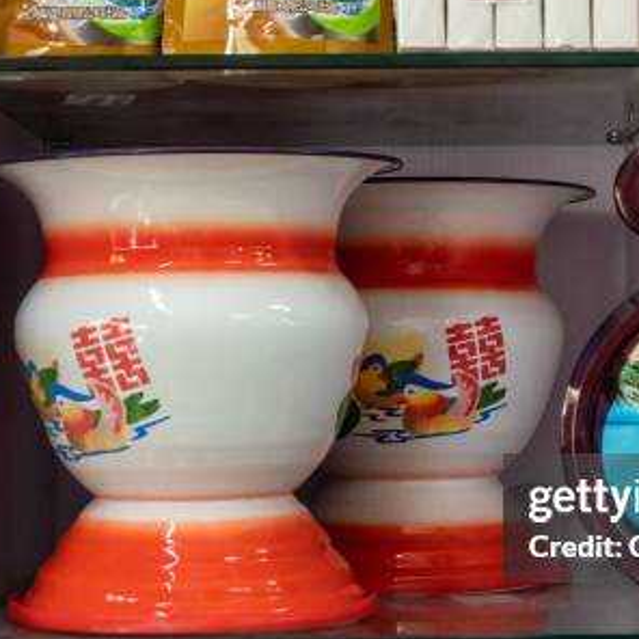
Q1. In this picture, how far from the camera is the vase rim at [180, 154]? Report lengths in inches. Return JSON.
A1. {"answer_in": 46.6}

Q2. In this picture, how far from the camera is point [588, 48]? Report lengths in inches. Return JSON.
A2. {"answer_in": 48.1}

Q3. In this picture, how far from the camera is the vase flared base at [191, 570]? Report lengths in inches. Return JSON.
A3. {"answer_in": 47.6}

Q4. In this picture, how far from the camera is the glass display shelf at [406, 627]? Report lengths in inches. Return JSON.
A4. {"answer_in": 48.1}

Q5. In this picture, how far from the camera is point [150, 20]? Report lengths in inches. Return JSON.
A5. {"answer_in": 49.5}

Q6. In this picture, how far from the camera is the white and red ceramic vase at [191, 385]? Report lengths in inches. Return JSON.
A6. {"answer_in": 46.8}

